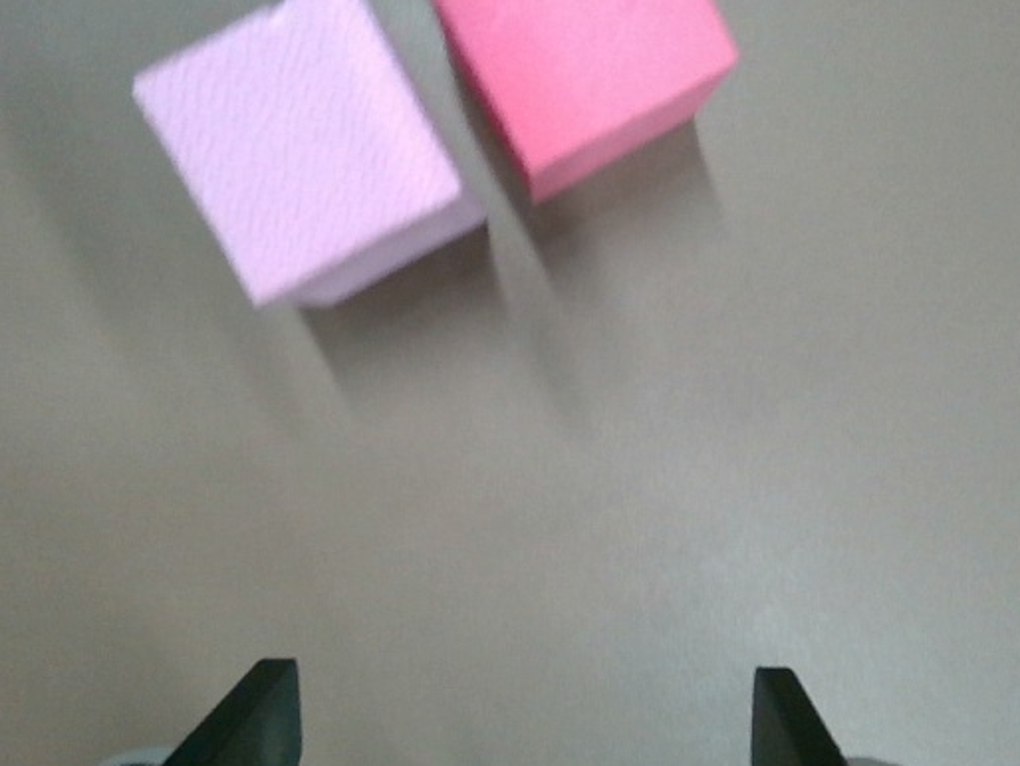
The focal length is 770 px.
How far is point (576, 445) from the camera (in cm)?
26.3
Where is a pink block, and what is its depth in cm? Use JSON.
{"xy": [310, 137], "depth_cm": 18.6}
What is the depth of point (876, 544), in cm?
27.2
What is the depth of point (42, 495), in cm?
25.9
